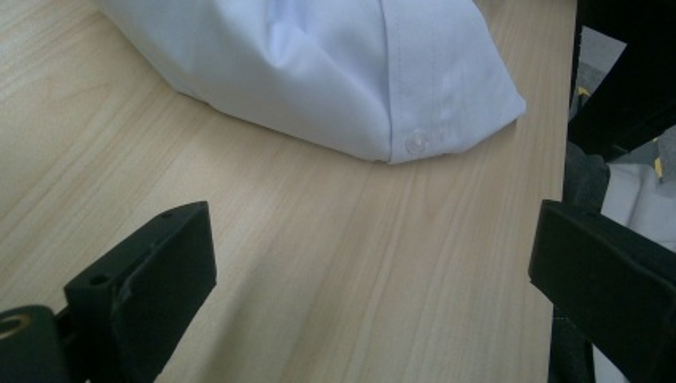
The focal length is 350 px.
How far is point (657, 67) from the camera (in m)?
0.347
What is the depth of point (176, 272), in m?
0.073
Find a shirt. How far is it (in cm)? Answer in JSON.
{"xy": [335, 72], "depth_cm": 13.1}
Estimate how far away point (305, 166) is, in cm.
16.8
